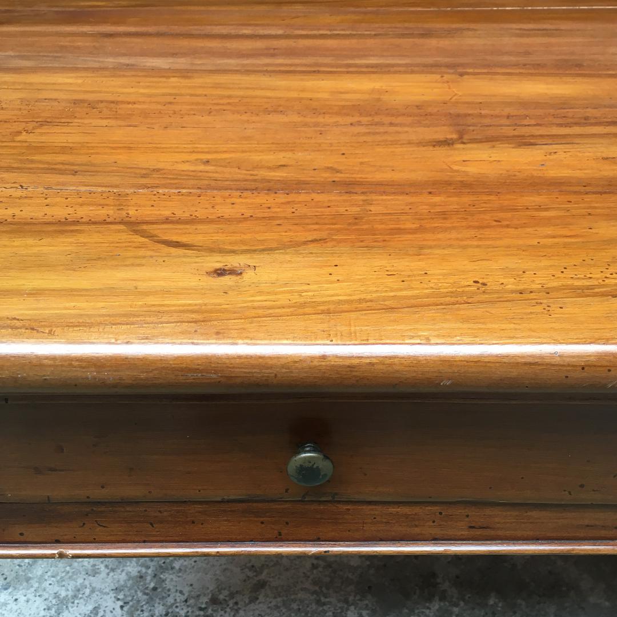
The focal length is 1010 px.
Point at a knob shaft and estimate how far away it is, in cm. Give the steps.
Pixel: (309, 465)
Edges: (287, 463), (333, 469)
Apparent span = √((333 - 287)² + (469 - 463)²) = 46 px
Actual span ≈ 2.8 cm
Depth = focal length × actual span / apparent span = 1010 × 2.8 / 46 = 61.5 cm
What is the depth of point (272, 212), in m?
0.66
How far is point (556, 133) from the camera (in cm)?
75.3
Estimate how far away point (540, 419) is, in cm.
60.3
